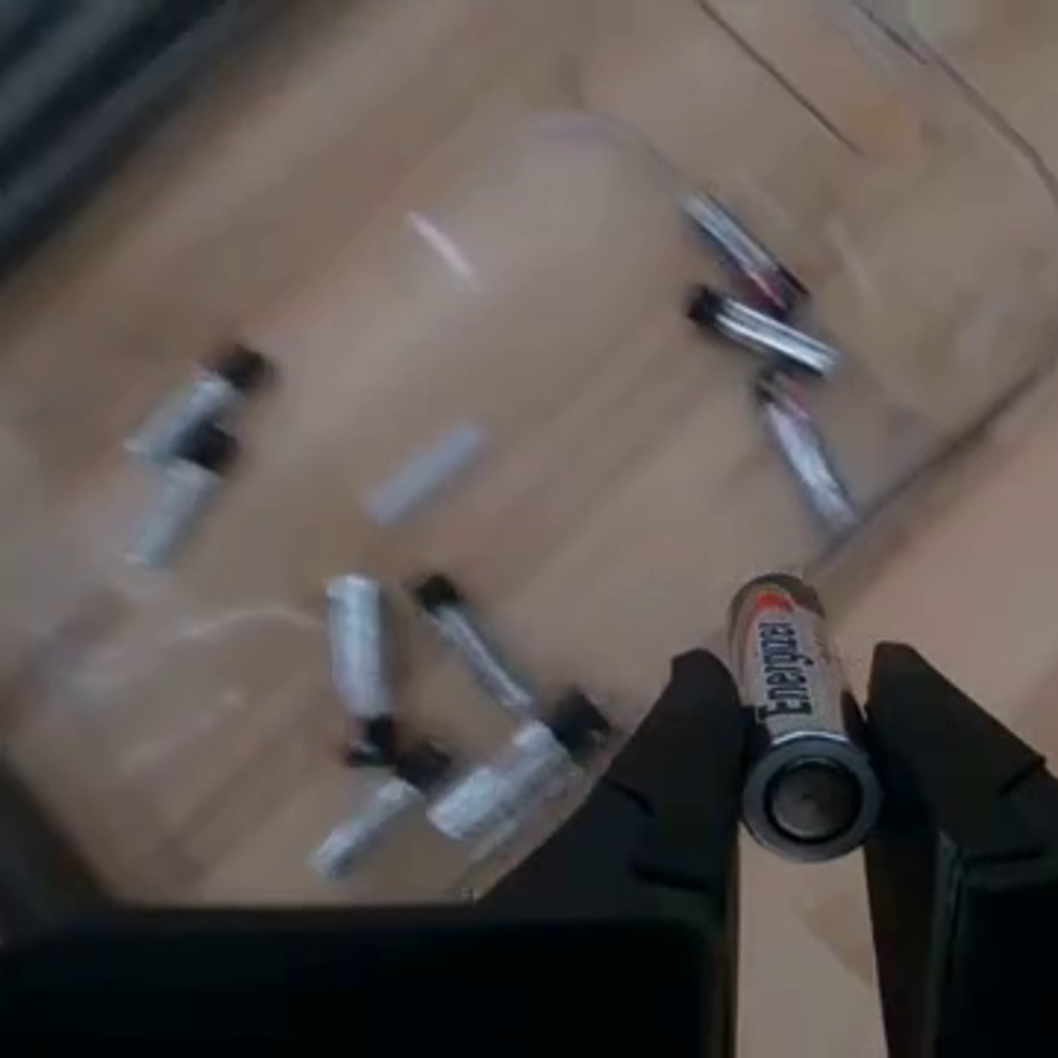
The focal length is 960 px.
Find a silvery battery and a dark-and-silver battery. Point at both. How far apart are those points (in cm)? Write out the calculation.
Silvery battery: at (794, 436), depth ≈ 25.3 cm
Dark-and-silver battery: at (815, 792), depth ≈ 8.4 cm
Difference across the image ≈ 5.4 cm
Depth difference = 25.3 - 8.4 = 16.9 cm
Straight-line distance = √(difference across the image² + depth difference²) = √(5.4² + 16.9²) = 17.7 cm
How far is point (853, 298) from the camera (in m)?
0.263
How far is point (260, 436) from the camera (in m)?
0.271
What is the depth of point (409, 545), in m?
0.262
